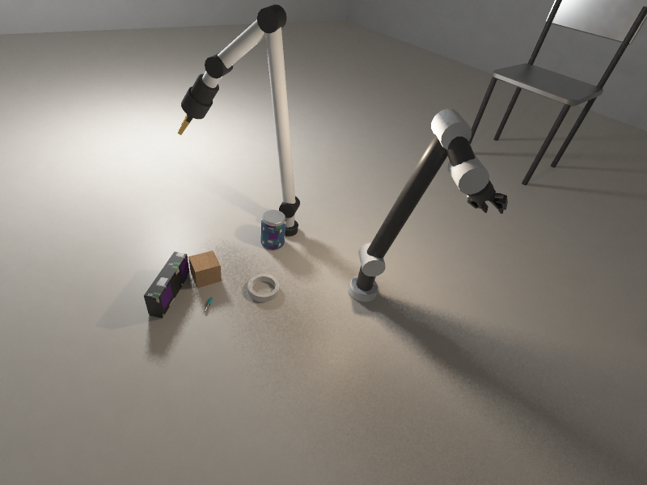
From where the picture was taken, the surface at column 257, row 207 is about 157.4 cm away.
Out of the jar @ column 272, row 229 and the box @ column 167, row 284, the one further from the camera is the jar.
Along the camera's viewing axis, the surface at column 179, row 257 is 117.9 cm out.
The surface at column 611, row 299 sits 142.5 cm from the camera.
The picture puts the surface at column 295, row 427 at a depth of 92.5 cm.
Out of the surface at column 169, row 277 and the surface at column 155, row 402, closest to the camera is the surface at column 155, row 402.
